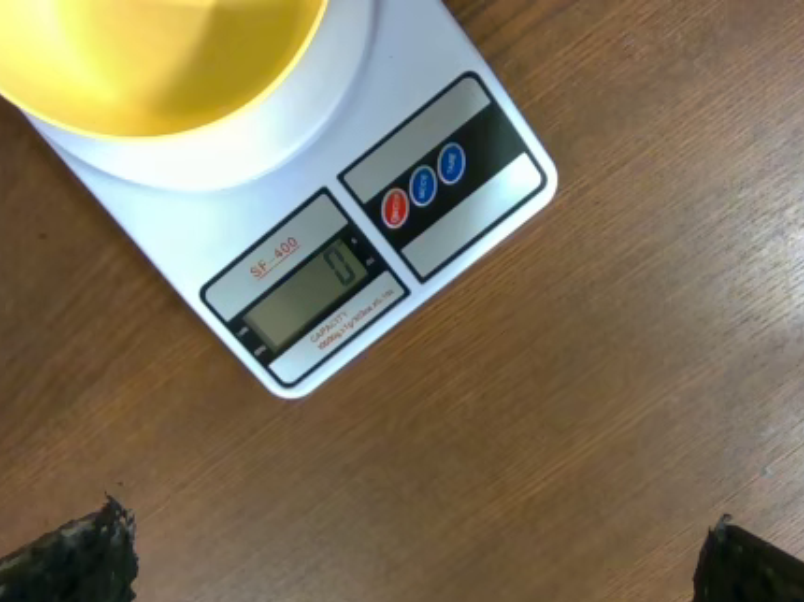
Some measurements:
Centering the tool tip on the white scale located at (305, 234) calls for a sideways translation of 4.8 centimeters left.
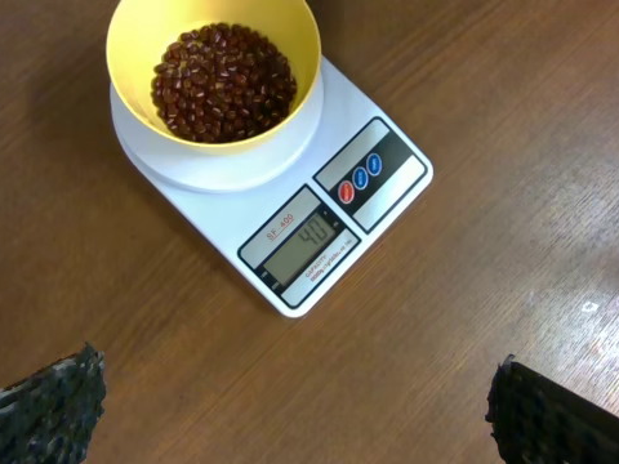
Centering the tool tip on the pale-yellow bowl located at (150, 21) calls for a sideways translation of 9.4 centimeters left.
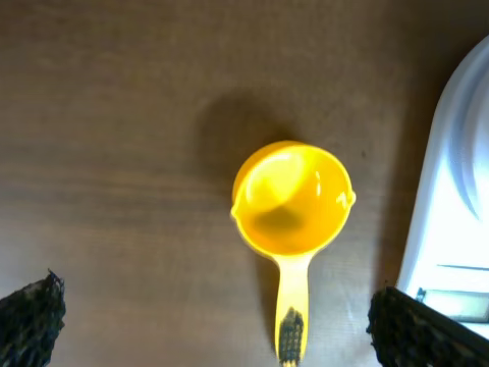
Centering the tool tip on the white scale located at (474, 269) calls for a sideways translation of 16.0 centimeters right.
